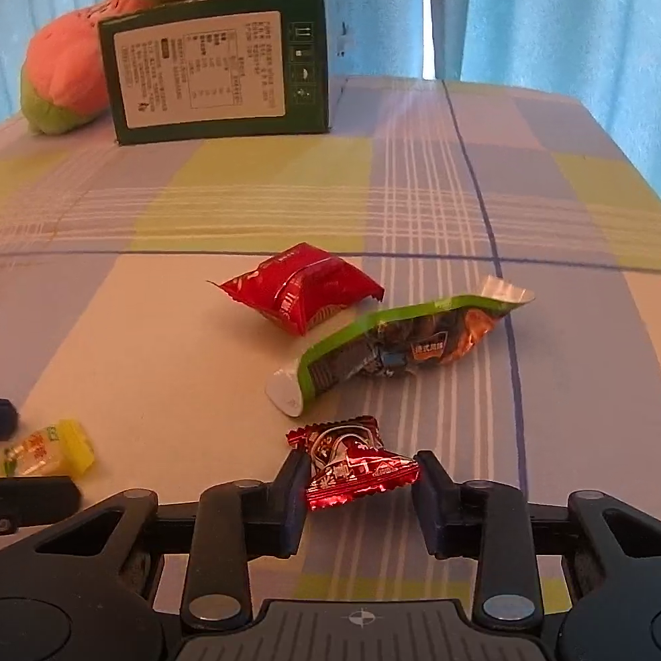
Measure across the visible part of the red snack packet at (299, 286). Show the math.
Actual size ≈ 3.6 cm
Opposite edges: (284, 251), (317, 324)
Apparent size = sqrt((317 - 284)^2 + (324 - 251)^2) = 80 px
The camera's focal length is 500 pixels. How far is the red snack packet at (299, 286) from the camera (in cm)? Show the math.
Distance = focal length * actual size / apparent size = 500 * 3.6 / 80 = 22.5 cm
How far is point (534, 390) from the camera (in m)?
0.205
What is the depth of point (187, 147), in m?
0.394
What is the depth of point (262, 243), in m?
0.283
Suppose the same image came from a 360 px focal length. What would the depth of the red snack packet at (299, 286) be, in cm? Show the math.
Distance = focal length * actual size / apparent size = 360 * 3.6 / 80 = 16.2 cm
